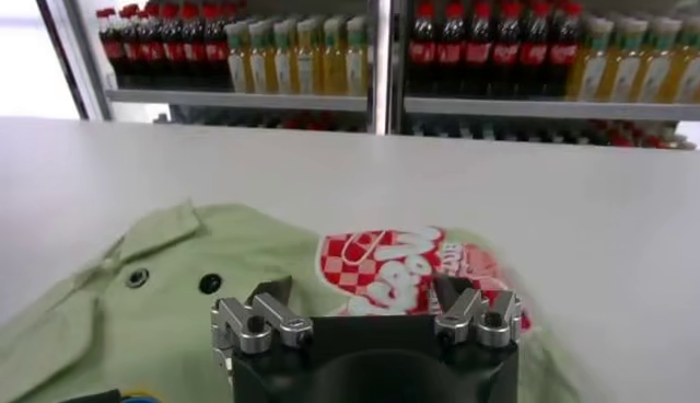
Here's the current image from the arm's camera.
**Question:** In this picture, how far from the camera is pixel [36, 137]? [centimeters]
**Answer:** Roughly 56.8 cm.

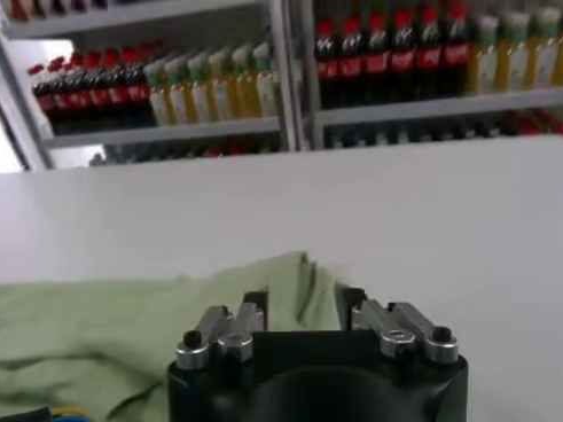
**Question:** In this picture, how far from the camera is pixel [306, 115]? [centimeters]
**Answer:** Roughly 113.2 cm.

